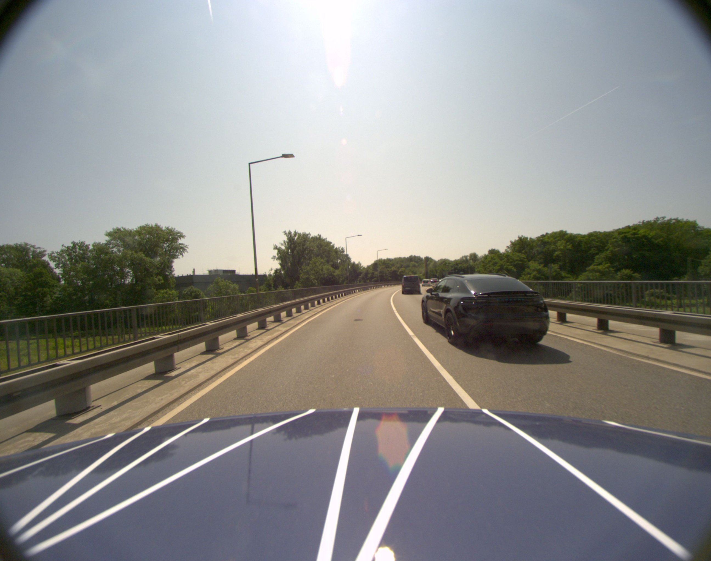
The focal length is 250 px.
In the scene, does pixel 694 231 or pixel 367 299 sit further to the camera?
pixel 694 231

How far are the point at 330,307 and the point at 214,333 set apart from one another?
1038 cm

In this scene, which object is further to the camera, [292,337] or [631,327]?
[292,337]

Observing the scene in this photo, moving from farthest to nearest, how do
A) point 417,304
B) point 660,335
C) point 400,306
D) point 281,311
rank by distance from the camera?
point 417,304
point 400,306
point 281,311
point 660,335

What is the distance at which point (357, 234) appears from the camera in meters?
38.1

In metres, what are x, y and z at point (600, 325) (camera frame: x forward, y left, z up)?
(5.83, -5.68, -0.98)

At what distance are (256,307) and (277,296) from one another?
2.82 metres

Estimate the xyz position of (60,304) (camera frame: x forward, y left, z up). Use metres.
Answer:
(79.75, 94.58, -6.80)

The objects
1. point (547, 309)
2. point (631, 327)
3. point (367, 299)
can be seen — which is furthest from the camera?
point (367, 299)

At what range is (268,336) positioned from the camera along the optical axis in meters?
7.54

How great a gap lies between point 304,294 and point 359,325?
42.3ft

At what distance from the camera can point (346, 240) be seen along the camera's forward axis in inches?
1565

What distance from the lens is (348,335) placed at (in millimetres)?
7586

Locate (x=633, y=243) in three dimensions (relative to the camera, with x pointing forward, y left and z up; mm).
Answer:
(71726, -79537, 11370)

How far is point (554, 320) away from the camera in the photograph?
380 cm

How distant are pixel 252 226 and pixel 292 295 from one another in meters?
6.27

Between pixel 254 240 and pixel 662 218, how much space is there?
120 m

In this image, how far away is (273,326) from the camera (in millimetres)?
9160

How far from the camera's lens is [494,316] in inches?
162

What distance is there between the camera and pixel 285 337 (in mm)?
7651

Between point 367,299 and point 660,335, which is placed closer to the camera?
point 660,335

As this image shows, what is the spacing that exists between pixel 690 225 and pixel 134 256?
16589cm

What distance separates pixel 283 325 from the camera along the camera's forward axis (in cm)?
937
